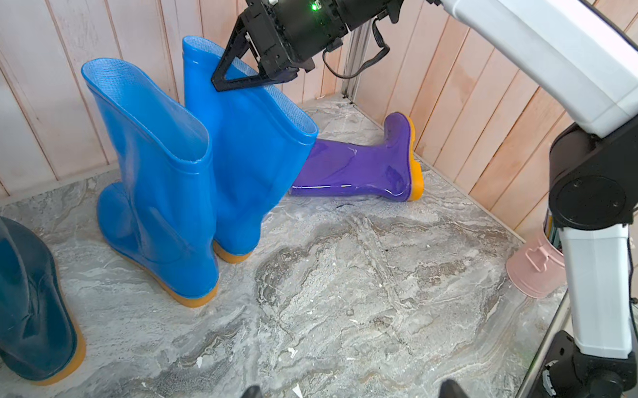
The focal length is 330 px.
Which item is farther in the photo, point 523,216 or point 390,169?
point 523,216

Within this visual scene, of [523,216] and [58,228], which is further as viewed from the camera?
[523,216]

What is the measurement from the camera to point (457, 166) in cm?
80.8

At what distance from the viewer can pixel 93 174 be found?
59.7 centimetres

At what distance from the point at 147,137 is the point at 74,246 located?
32.1 cm

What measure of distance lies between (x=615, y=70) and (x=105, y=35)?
2.071ft

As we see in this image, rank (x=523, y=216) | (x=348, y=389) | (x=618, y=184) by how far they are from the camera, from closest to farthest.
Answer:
1. (x=618, y=184)
2. (x=348, y=389)
3. (x=523, y=216)

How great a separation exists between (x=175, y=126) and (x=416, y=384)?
431mm

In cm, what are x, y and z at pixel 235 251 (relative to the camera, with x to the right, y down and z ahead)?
(-12.0, 7.4, 49.5)

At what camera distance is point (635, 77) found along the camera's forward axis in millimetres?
235

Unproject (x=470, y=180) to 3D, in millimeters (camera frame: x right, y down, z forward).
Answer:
(389, -43, 797)

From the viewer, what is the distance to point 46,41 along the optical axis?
1.593ft

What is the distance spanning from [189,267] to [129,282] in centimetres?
13.3

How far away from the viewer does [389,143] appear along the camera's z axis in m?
0.703

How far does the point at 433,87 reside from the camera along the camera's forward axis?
30.72 inches

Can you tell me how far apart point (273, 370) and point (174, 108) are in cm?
31.9

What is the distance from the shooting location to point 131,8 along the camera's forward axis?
1.730 ft

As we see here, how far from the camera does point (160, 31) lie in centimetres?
57.1

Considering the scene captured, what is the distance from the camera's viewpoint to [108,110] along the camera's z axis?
312 millimetres

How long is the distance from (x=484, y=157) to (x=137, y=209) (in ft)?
2.326

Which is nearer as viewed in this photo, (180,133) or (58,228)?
(180,133)

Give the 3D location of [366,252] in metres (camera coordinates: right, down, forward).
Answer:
(0.088, 0.092, 0.581)

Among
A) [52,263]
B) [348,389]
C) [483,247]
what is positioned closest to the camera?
[348,389]
